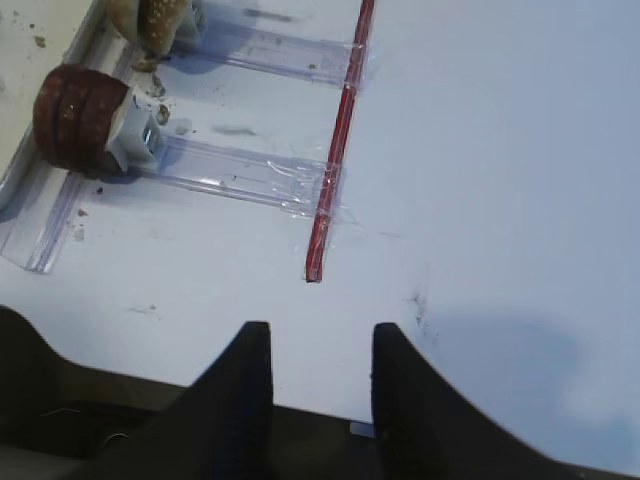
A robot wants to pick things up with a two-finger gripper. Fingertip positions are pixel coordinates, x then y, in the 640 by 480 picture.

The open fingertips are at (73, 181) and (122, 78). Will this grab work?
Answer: Yes

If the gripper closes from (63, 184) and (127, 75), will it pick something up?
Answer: Yes

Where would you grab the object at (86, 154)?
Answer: [[26, 166], [162, 101]]

